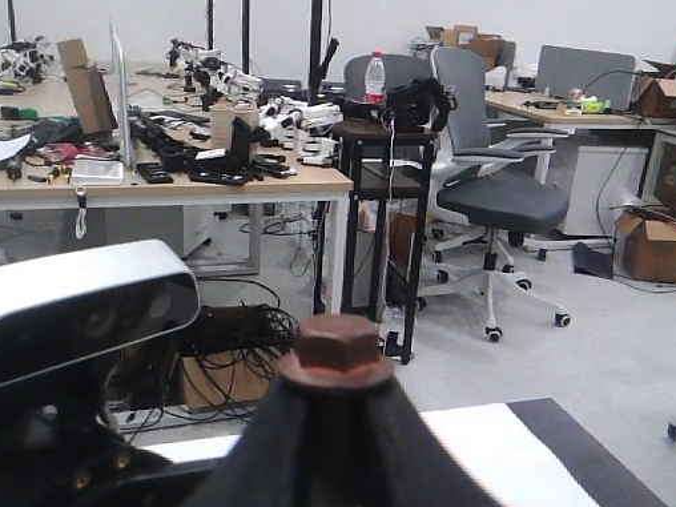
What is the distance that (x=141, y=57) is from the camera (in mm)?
3854

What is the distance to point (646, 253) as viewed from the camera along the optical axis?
3.101 meters

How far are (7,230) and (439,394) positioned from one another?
217.3 centimetres

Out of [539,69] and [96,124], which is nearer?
[96,124]

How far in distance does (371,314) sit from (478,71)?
42.70 inches

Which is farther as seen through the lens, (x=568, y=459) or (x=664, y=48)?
(x=664, y=48)

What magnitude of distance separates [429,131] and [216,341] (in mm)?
944

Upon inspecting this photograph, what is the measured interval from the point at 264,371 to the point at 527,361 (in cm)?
102.4

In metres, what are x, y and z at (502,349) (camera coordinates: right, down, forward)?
(0.616, 0.359, 2.459)

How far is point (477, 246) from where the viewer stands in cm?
322.8

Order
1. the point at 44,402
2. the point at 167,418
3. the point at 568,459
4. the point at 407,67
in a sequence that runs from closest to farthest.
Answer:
the point at 44,402, the point at 568,459, the point at 167,418, the point at 407,67

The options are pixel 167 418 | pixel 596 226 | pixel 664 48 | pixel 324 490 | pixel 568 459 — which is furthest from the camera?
pixel 664 48

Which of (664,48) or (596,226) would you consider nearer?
(596,226)

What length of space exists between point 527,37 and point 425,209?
2.848 metres

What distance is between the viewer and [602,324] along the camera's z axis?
8.873 ft

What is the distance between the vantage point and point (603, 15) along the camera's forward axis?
4.582m

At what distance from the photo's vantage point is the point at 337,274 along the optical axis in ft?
6.288

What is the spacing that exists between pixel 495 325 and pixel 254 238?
1136 millimetres

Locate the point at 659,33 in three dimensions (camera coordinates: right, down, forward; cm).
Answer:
(231.7, -158.4, 474.7)

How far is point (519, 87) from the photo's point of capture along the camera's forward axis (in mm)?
4149

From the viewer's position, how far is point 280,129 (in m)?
1.966

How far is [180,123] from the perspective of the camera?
223.2 centimetres

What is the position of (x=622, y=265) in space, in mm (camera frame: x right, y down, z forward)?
(1419, 59, 3293)
